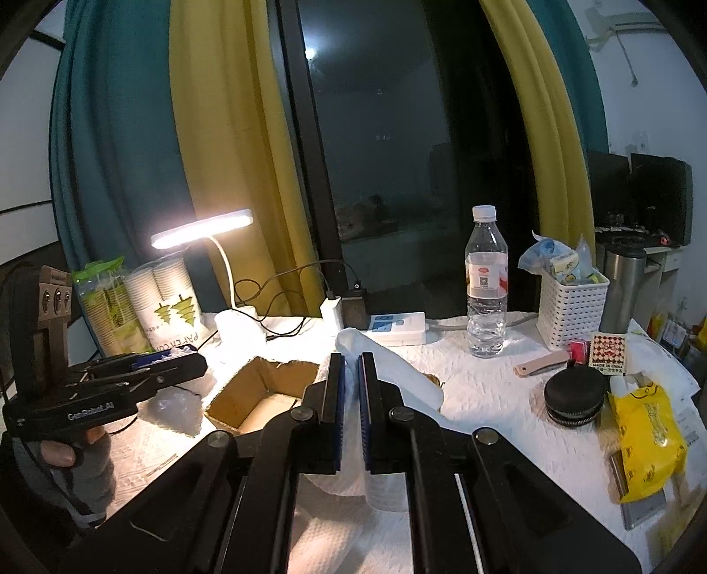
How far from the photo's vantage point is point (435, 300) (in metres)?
0.939

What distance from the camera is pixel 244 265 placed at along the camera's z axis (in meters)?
0.639

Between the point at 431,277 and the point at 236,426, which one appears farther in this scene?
the point at 431,277

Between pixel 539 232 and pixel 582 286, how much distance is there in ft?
1.943

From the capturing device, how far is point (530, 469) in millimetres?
47

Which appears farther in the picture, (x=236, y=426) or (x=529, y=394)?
(x=236, y=426)

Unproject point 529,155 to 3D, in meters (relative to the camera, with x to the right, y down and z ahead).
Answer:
(0.611, -0.452, 0.693)

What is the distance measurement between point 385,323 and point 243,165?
0.489m

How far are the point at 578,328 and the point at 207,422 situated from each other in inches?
22.89

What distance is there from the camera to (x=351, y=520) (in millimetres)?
191

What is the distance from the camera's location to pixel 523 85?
55.1cm

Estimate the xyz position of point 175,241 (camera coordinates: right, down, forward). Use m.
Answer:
(-0.247, -0.068, 0.327)

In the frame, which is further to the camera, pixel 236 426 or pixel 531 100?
pixel 531 100

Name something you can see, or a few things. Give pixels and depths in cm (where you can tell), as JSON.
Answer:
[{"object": "white folded cloth", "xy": [393, 376]}, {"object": "yellow packet", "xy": [645, 442]}, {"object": "box", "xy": [260, 397], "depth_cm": 37.0}, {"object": "water bottle", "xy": [485, 283]}, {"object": "white basket", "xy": [572, 304], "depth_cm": 29.6}, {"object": "black round case", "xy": [573, 395]}]

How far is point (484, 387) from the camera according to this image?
320mm

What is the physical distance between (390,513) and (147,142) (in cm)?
91.6

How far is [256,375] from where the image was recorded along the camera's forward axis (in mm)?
369

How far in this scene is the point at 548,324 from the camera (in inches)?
13.79
